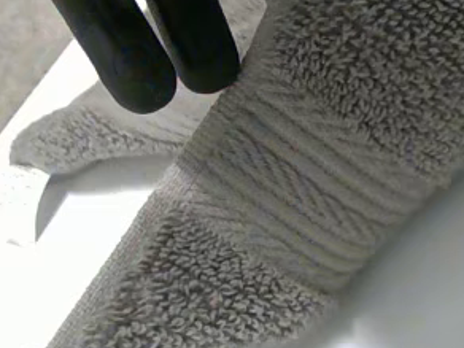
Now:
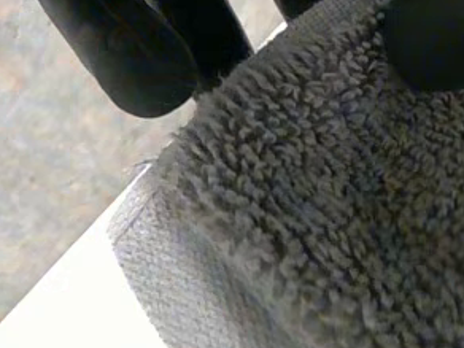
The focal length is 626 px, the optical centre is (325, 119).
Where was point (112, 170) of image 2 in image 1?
out of view
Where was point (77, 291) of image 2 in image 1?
out of view
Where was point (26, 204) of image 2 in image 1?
out of view
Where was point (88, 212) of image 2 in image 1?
out of view
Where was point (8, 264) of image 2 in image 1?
out of view
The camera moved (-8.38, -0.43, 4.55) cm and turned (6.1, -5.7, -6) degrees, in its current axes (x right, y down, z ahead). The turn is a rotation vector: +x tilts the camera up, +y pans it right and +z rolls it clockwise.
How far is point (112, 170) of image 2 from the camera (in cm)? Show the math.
Match in image 1: out of view, so can't triangulate
Estimated depth ≈ 57.9 cm
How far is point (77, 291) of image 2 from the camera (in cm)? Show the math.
Match in image 1: out of view, so can't triangulate
Estimated depth ≈ 48.7 cm
